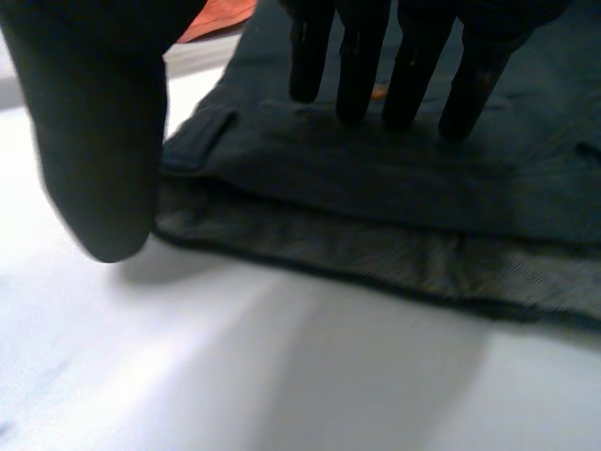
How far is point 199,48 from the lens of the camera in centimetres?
35.6

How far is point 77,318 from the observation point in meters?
0.187

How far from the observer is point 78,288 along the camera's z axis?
19.8cm

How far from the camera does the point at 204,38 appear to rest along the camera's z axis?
1.232 feet

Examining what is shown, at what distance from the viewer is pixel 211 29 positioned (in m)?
0.385

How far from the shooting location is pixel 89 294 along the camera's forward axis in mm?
195

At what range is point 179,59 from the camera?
0.339 meters
